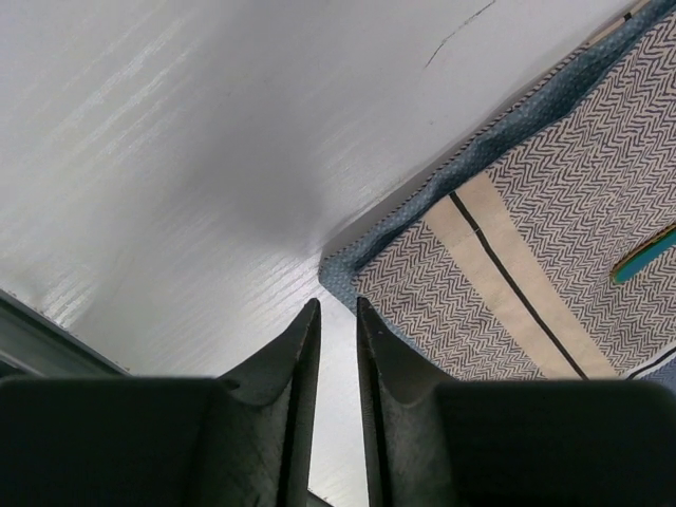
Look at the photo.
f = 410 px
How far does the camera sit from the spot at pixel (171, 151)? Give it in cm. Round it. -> 13 cm
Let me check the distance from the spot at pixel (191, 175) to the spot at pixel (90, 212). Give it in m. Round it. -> 0.04 m
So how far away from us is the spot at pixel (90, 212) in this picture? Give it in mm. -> 137 mm
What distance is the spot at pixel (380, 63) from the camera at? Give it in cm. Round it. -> 13 cm
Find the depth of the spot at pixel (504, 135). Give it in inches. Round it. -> 6 in
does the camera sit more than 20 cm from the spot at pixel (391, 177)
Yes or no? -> no
